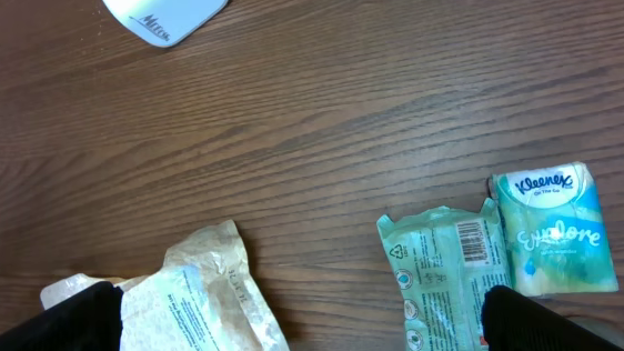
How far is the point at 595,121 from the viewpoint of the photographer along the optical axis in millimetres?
228

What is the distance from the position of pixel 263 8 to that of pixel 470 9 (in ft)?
0.550

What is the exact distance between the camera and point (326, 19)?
29.2cm

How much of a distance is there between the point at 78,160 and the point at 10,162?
10.5 cm

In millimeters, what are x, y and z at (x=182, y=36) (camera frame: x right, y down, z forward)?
(-120, -129, 330)

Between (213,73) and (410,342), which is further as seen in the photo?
(213,73)

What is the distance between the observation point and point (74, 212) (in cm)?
36.6

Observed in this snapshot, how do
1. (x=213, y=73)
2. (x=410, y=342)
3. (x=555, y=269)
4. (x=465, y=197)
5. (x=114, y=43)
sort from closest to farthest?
(x=555, y=269)
(x=410, y=342)
(x=465, y=197)
(x=213, y=73)
(x=114, y=43)

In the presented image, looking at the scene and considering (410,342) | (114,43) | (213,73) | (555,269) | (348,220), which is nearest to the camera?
(555,269)

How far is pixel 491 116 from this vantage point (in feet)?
0.814

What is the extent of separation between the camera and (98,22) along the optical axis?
37.4 centimetres

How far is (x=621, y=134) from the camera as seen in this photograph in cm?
22.4

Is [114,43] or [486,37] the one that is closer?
[486,37]

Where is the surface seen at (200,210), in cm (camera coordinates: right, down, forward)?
(-9.8, 3.1, 31.8)

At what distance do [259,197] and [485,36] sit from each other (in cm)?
21.0

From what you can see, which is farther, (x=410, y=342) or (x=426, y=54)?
(x=426, y=54)

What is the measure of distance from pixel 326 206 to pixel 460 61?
0.144 meters

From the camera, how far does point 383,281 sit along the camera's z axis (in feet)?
0.867

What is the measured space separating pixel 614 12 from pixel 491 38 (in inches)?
2.85

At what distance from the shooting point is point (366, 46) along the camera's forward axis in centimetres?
28.0

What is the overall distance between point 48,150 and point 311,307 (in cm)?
32.9

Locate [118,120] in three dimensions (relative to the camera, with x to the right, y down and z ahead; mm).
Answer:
(-193, -55, 356)

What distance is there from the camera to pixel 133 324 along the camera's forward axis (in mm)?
274
